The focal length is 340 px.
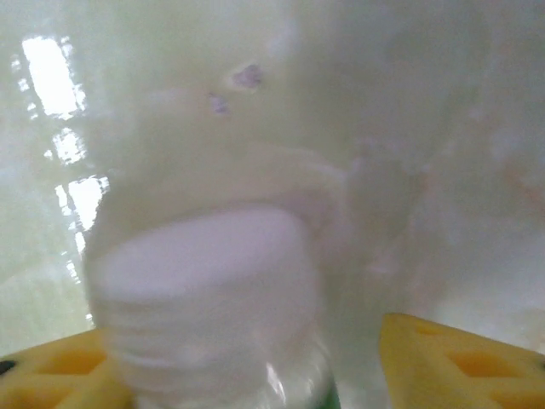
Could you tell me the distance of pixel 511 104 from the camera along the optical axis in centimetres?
8.3

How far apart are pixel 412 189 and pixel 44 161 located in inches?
3.47

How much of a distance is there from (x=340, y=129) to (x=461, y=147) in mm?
33

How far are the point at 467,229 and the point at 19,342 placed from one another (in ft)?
0.411

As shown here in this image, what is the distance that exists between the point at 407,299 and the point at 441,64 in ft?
0.212

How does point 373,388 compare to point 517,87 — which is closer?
point 517,87

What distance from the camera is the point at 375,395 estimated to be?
0.111m

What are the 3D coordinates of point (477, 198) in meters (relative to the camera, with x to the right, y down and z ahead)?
(0.056, -0.001, 0.091)

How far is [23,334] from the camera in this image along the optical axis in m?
0.087

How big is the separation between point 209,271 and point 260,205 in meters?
0.020

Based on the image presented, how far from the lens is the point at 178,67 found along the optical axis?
0.070 meters

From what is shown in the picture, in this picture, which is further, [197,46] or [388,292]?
[388,292]

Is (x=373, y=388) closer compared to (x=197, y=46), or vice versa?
(x=197, y=46)

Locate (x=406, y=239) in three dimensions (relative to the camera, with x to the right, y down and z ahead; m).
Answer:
(0.037, 0.010, 0.092)

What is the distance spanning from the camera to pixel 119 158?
2.95 inches

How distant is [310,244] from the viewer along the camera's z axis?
89 millimetres

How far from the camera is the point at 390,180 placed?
85 millimetres

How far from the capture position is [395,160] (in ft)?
0.275

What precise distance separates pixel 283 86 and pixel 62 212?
5.9cm

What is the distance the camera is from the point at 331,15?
0.071m

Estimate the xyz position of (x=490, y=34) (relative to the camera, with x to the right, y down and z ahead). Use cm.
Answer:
(5.0, -3.9, 7.6)
